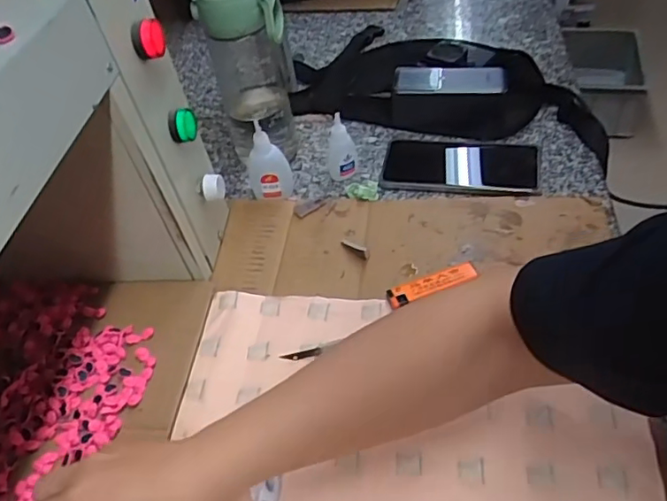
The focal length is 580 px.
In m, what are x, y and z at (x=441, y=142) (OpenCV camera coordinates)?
(0.121, -0.120, 0.646)

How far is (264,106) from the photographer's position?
649 mm

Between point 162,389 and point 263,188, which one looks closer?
point 162,389

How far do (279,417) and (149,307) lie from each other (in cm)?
21.7

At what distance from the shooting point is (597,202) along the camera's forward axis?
0.547m

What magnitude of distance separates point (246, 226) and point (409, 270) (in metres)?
0.177

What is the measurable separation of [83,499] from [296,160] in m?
0.427

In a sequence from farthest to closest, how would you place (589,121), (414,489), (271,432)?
(589,121), (414,489), (271,432)

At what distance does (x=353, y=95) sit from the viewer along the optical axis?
0.696 m

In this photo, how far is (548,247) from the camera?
51.7 centimetres

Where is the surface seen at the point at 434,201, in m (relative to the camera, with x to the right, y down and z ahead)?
(0.102, -0.049, 0.583)

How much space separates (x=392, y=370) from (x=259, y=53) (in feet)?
1.209

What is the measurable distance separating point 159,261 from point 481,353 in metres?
0.306

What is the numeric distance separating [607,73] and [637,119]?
21.8 cm

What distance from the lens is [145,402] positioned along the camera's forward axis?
45.4cm

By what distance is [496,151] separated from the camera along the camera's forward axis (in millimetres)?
616

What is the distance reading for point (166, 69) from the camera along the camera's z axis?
46.2cm

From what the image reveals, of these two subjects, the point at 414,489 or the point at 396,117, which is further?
the point at 396,117

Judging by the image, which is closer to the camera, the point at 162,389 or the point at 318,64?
the point at 162,389

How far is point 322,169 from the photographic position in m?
0.644

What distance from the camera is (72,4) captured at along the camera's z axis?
1.158ft

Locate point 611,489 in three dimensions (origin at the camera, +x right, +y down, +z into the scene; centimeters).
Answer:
(18.2, 15.6, 37.8)

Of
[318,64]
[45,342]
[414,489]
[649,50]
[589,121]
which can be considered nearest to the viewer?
[414,489]
